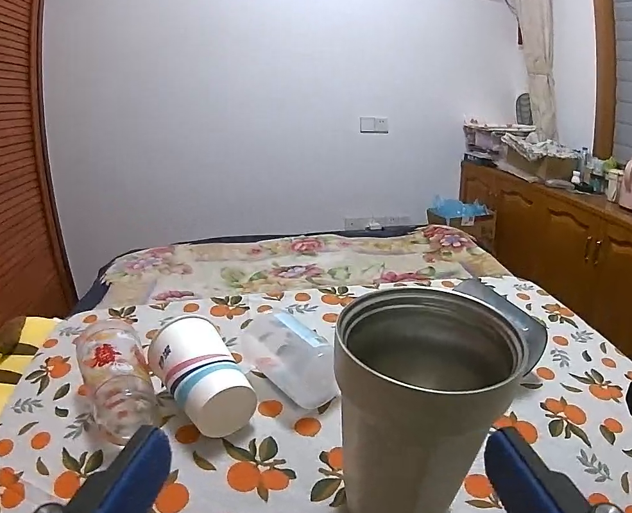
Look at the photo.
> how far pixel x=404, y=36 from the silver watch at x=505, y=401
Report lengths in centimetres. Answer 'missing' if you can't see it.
missing
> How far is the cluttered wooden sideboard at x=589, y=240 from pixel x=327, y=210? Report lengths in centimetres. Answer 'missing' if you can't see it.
approximately 151 centimeters
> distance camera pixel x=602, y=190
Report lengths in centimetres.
approximately 164 centimeters
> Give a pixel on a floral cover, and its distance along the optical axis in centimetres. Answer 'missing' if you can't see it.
x=307, y=265, 133 centimeters
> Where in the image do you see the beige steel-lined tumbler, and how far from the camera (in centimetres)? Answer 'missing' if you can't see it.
x=413, y=405, 14 centimeters
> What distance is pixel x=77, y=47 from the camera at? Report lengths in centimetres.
approximately 174 centimeters
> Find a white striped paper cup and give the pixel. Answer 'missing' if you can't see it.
x=202, y=374
